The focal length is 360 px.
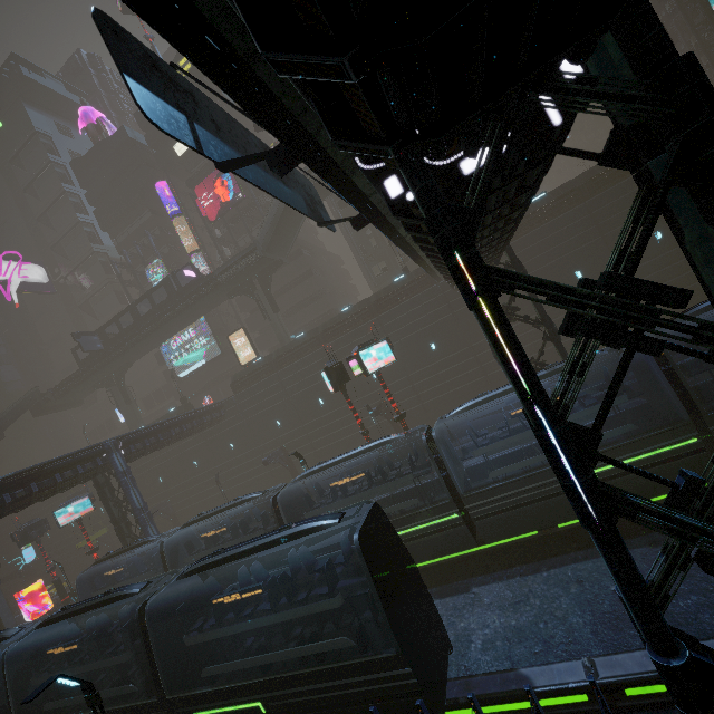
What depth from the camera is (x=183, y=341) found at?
172 ft

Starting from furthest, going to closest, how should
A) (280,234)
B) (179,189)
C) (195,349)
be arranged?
(179,189)
(195,349)
(280,234)

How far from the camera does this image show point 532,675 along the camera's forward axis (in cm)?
890

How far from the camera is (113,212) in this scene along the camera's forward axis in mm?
53844

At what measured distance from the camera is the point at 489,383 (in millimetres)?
30312

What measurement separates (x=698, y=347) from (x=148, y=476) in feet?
166

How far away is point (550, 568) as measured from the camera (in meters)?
12.8

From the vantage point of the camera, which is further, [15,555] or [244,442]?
[15,555]

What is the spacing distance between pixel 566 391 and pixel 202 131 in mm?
7606

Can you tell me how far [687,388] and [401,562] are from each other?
10.7 meters

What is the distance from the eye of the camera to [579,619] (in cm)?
1050

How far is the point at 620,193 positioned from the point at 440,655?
30.7 metres

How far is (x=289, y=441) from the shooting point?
121 ft

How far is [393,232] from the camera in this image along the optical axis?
40.7 ft

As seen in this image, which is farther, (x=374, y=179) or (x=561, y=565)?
(x=561, y=565)

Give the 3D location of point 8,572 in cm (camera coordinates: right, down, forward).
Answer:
(-5328, 3299, 5456)

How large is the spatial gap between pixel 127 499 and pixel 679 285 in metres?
42.8

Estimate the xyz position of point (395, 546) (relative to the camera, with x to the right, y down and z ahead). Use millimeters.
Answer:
(1094, 5376, 10148)

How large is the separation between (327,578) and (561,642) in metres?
7.06

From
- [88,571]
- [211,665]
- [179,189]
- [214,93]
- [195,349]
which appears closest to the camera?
[214,93]

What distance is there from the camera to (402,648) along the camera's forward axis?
8.20 m

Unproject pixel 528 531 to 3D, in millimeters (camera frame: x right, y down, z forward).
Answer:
(6581, 6709, 13719)

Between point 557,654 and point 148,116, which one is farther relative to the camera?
point 557,654
